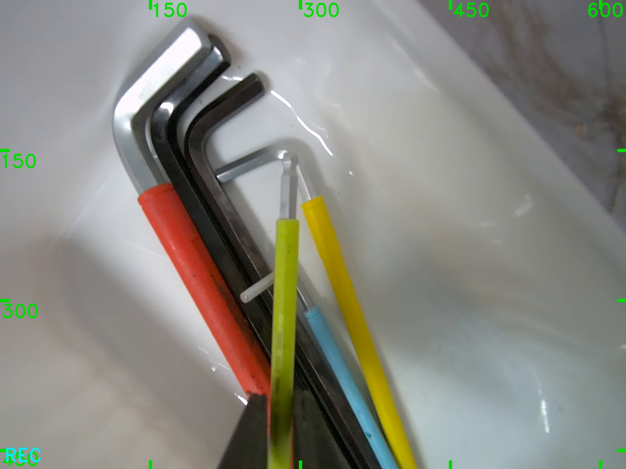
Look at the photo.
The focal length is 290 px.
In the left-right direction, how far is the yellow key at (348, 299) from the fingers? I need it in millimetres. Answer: 27 to the right
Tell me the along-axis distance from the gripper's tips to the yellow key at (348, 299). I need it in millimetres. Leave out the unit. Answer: 35
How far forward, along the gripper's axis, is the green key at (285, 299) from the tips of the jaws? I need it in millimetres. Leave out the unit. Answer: 7
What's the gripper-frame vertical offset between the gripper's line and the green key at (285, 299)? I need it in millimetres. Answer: 36 up
